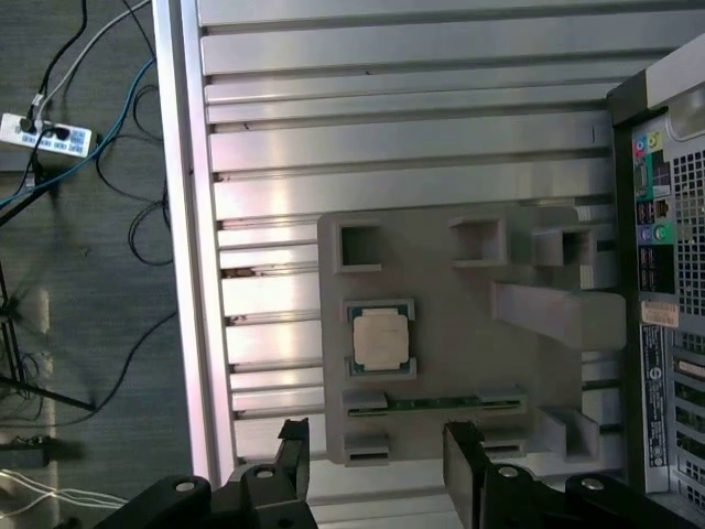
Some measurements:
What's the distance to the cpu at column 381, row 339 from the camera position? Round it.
34 cm

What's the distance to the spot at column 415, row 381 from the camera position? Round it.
36 cm

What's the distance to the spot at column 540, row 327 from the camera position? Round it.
28 cm

